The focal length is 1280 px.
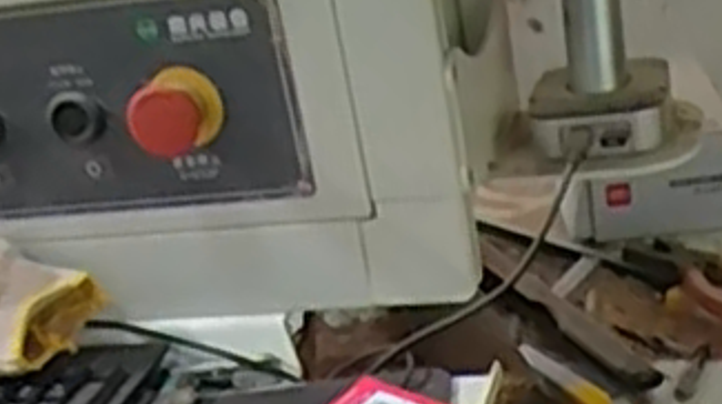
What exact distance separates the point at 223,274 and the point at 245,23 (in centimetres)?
16.2

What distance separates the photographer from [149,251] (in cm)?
78.5

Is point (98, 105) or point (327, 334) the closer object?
point (98, 105)

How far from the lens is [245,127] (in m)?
0.718

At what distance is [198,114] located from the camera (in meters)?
0.711

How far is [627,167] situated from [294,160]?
7.32 inches

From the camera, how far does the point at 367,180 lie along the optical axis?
0.705 m

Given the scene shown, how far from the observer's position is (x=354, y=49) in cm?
68.1

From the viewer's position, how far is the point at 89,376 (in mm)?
732

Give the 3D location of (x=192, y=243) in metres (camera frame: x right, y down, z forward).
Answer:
(-0.099, 0.025, 0.765)

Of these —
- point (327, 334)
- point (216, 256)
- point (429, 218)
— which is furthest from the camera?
point (327, 334)

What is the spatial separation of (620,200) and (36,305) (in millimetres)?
468

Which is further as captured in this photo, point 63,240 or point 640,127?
point 63,240

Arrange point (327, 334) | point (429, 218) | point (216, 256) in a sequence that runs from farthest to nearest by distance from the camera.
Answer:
point (327, 334) → point (216, 256) → point (429, 218)

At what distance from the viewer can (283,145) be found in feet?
2.325

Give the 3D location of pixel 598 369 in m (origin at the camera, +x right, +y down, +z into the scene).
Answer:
(0.156, 0.110, 0.829)

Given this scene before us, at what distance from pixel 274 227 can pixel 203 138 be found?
6.6 cm

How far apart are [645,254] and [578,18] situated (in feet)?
1.013

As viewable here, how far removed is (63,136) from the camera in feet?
2.428

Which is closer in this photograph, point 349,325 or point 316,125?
point 316,125

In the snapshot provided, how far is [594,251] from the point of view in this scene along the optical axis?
3.262 ft

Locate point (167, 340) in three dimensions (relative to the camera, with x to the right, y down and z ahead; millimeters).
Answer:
(-116, 84, 780)

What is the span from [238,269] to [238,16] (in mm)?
161
